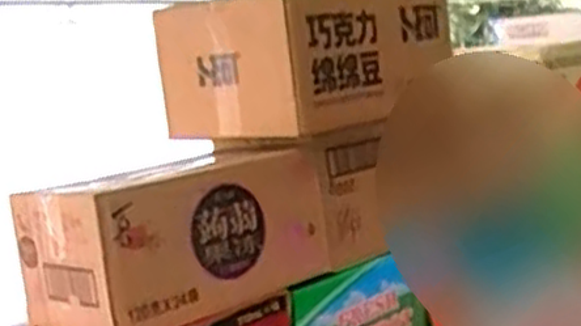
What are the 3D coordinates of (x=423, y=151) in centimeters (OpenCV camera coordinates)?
(21.6, -1.9, 144.3)

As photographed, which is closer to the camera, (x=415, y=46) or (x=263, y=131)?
(x=263, y=131)

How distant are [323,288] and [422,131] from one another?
1.149 ft

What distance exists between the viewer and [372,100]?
1.23 metres

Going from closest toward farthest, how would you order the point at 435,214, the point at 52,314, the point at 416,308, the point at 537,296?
the point at 52,314, the point at 416,308, the point at 435,214, the point at 537,296

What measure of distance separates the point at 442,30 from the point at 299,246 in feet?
1.50

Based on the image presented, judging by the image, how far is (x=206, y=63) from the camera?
48.48 inches

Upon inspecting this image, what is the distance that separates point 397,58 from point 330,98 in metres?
0.20

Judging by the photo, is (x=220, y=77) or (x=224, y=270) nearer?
(x=224, y=270)

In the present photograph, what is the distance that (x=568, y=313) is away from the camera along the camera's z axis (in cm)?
176.6

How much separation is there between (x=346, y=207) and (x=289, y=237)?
0.379 feet

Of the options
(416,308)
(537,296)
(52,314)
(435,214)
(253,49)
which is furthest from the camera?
(537,296)

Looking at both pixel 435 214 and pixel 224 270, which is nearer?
pixel 224 270

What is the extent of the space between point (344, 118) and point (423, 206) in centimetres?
34.2

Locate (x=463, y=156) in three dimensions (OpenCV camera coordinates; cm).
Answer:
(28.9, -1.1, 147.5)

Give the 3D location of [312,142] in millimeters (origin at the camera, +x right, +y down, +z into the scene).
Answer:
(28, -27, 1149)

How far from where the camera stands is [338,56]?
118.5 centimetres

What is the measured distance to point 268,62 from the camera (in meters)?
1.13

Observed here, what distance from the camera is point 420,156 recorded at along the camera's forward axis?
143.9cm

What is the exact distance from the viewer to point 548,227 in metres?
1.66

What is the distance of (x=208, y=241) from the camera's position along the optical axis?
1024 mm

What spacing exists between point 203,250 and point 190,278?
0.04 meters

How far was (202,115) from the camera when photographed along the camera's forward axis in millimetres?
1335
